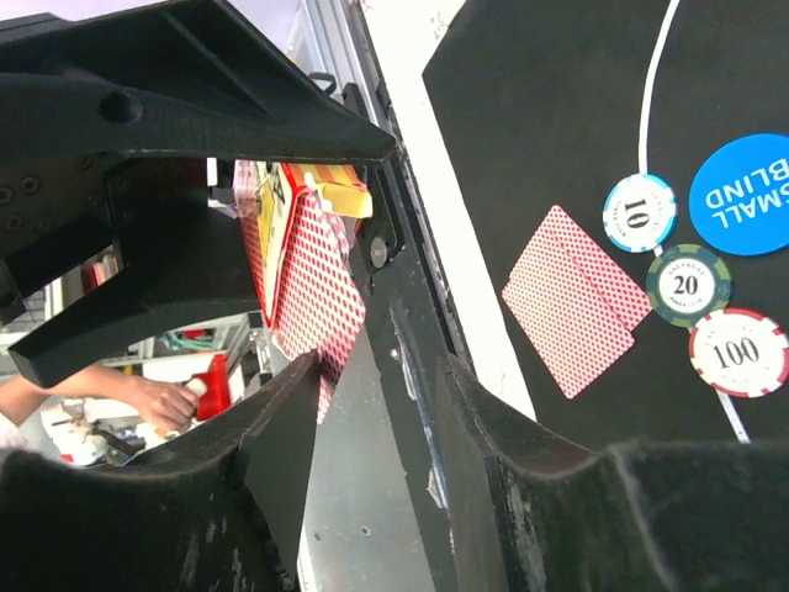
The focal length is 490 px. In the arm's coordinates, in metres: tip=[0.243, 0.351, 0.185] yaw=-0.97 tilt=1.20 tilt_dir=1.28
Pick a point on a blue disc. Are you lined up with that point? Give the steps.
Blue disc: pixel (746, 199)
Where the gripper would land if lowered straight down: (676, 324)
Error right in the image ≈ 0.031 m
Error up in the image ≈ 0.056 m
Image right, in the arm's axes = (cos(yaw), sin(yaw)) = (cos(-0.97), sin(-0.97)) = (0.565, -0.825)
Image up, in the arm's axes = (-sin(yaw), cos(yaw)) = (0.825, 0.565)
Move = error right × image right + error up × image up = 0.031 × (0.565, -0.825) + 0.056 × (0.825, 0.565) = (0.064, 0.006) m
Target = tip + move = (0.243, 0.351) + (0.064, 0.006) = (0.307, 0.357) m
Distance to move = √(0.064² + 0.006²) = 0.064 m
Lined up (within 0.02 m)? 0.064 ≥ 0.02, so no
